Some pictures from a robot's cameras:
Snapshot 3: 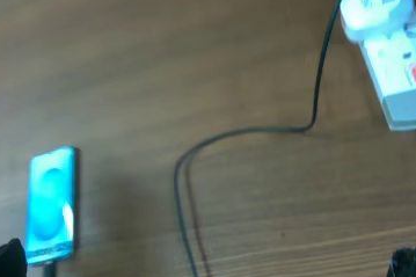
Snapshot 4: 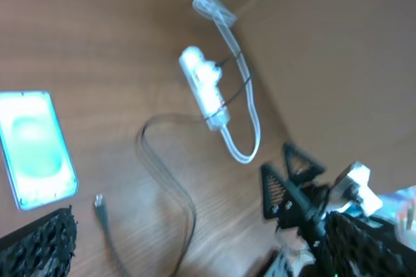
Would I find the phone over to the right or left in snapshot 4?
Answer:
left
